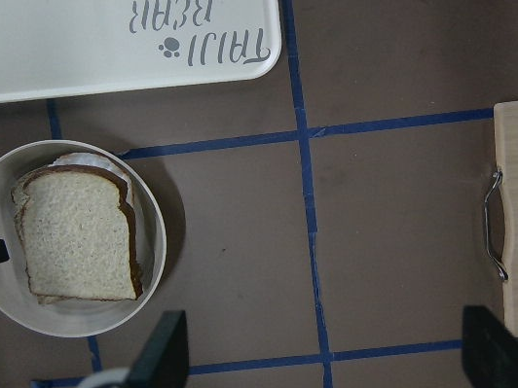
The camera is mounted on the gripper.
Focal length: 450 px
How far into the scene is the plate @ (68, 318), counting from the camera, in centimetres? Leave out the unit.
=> 46.3
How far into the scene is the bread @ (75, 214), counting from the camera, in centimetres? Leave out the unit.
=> 41.6
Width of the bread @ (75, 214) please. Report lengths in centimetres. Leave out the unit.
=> 11.1
